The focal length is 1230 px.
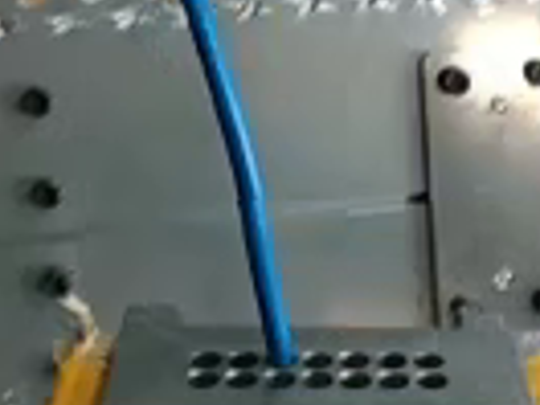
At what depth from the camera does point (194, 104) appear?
409mm

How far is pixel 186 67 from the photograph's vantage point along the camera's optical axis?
1.337ft

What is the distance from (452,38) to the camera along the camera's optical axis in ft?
1.37

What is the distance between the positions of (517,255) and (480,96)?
0.189ft

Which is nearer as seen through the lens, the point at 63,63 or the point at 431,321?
the point at 63,63

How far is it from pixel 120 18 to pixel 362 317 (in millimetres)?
131

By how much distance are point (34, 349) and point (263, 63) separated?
123 millimetres

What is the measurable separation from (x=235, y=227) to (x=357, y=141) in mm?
51

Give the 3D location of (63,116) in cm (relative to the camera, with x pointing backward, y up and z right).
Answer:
(-40.5, 2.8, -6.8)

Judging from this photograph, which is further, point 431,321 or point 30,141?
point 431,321

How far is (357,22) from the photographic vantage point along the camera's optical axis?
41.2 centimetres

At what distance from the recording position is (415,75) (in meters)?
0.42

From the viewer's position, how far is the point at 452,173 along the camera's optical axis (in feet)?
1.38

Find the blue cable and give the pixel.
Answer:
(198, 22)

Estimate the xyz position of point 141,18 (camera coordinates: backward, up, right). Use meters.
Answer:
(-0.403, 0.060, -0.042)

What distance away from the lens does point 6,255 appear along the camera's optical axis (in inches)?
16.09

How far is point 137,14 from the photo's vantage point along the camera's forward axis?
403mm
